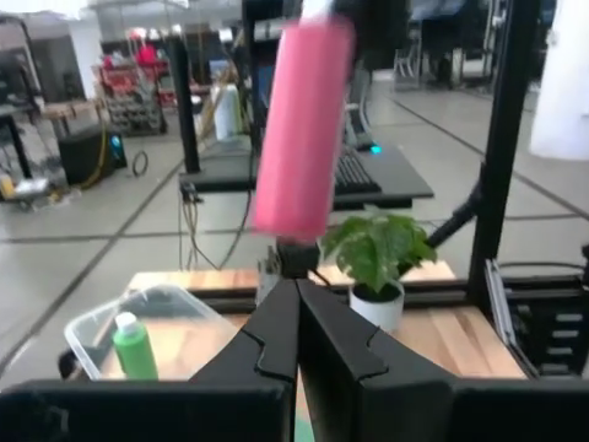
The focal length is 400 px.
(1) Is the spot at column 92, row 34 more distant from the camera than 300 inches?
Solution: No.
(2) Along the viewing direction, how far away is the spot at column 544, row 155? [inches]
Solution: 170.3 inches, roughly.
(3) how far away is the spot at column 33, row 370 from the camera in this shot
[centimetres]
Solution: Depth: 186.5 centimetres.
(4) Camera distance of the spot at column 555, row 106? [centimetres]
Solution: Its depth is about 406.6 centimetres.
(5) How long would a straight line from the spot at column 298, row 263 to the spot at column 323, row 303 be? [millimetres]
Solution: My estimate is 697 millimetres.
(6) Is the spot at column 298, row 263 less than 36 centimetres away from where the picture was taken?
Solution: No.
